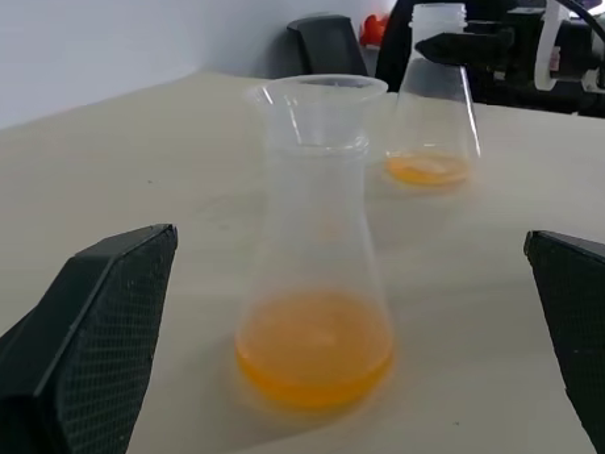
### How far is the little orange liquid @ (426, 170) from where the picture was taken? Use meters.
~0.471 meters

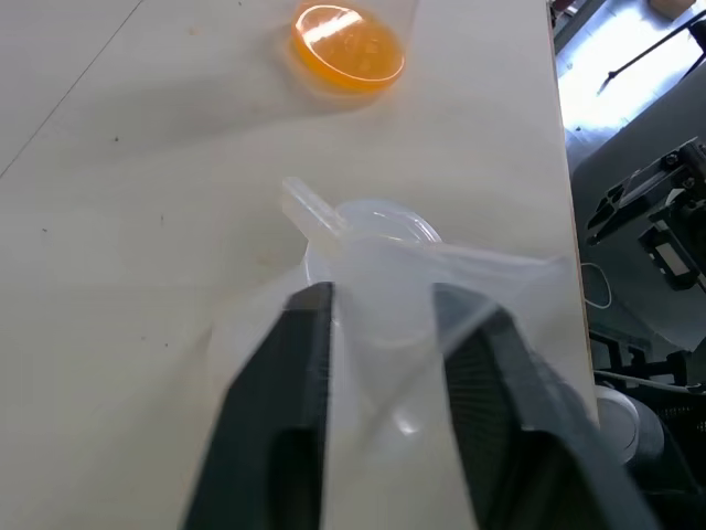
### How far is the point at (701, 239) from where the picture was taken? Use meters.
~0.243 meters

